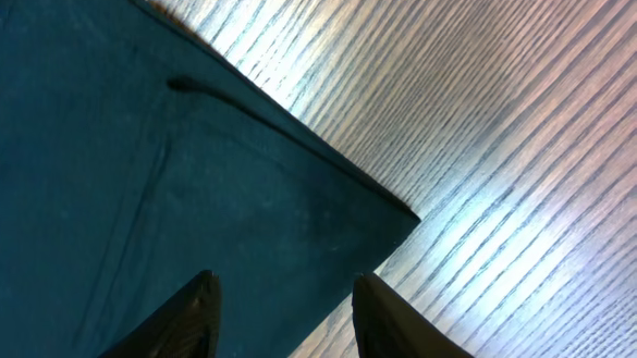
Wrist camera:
In the gripper's forward direction, the gap from the tips to the shirt at 299,211 measures 10.1 cm.
To line the gripper up with the shirt at 299,211, it needs to move 0.8 cm to the right.
